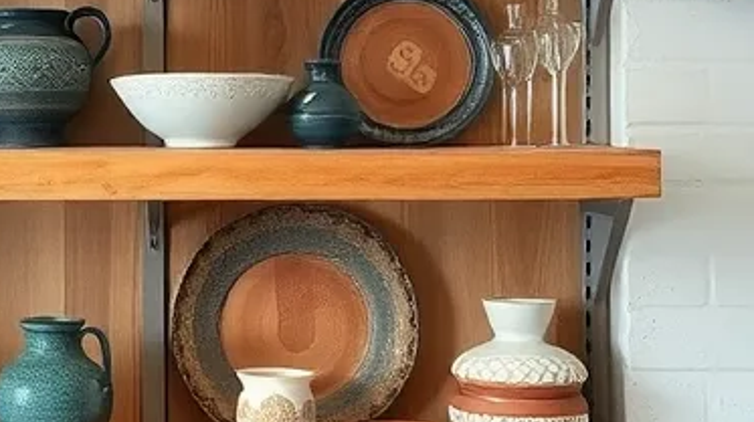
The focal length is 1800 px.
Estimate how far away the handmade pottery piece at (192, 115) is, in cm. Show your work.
Opposite edges: (110, 87), (295, 87)
Physical size ≈ 22.8 cm
Size in the image = 295 - 110 = 185 px
Depth = focal length × physical size / size in the image = 1800 × 22.8 / 185 = 221.8 cm
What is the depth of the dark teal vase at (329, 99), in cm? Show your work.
Opposite edges: (325, 60), (325, 148)
Physical size ≈ 11.0 cm
Size in the image = 148 - 60 = 88 px
Depth = focal length × physical size / size in the image = 1800 × 11.0 / 88 = 225.0 cm
